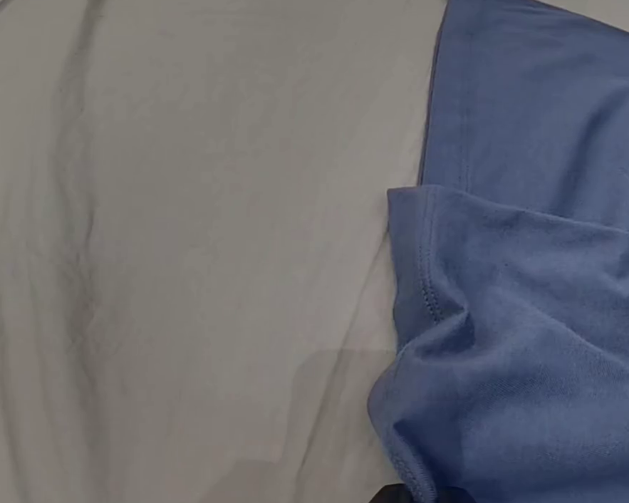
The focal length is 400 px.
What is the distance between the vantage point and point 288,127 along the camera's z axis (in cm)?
20.2

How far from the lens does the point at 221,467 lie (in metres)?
0.13

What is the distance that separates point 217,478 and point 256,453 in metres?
0.02

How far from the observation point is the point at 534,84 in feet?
0.69

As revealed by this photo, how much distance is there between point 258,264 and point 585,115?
0.636ft

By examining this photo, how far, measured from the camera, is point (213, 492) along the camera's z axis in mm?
122

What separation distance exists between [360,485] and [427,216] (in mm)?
104

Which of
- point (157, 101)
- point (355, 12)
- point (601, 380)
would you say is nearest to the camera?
point (601, 380)

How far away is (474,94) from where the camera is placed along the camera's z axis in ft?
0.68

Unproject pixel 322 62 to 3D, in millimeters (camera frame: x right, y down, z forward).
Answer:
(-1, -113, 231)

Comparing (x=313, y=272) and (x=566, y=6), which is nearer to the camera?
(x=313, y=272)

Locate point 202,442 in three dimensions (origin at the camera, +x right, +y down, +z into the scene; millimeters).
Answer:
(-42, 64, 131)

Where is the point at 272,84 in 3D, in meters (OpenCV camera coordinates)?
(-0.028, -0.095, 0.224)

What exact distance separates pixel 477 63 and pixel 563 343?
18.2cm

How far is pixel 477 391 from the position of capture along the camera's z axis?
4.70 inches

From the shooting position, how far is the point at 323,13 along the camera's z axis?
269 millimetres

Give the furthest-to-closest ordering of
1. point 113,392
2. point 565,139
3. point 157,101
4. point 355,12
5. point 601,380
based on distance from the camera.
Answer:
point 355,12, point 157,101, point 565,139, point 113,392, point 601,380

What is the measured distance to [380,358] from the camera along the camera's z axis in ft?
0.46

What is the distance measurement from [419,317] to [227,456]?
8.4cm

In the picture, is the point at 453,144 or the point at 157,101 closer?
the point at 453,144

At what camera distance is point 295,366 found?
0.14m

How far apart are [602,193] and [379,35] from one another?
171 millimetres

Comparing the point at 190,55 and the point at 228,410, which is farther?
the point at 190,55
